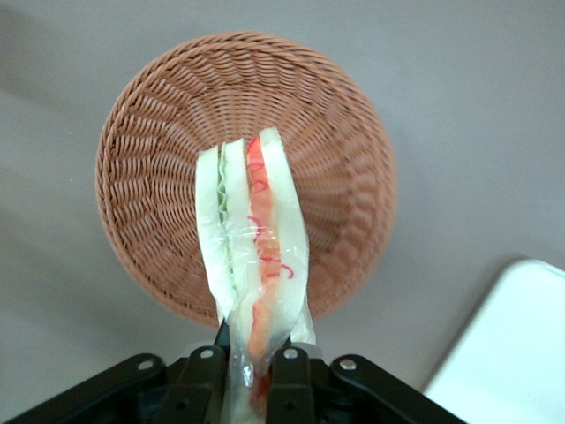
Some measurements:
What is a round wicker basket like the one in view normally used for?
It is normally used for holding or serving things such as bread, fruit or snacks.
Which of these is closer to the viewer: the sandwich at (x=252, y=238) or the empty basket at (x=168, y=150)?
sandwich
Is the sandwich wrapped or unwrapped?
The sandwich is wrapped in clear plastic.
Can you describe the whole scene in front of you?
My black gripper is at the bottom of the view, with a sandwich in clear plastic between its jaws. Behind the sandwich is a round, brown woven basket on a plain grey surface. Part of a flat white object with a rounded corner shows at the lower right.
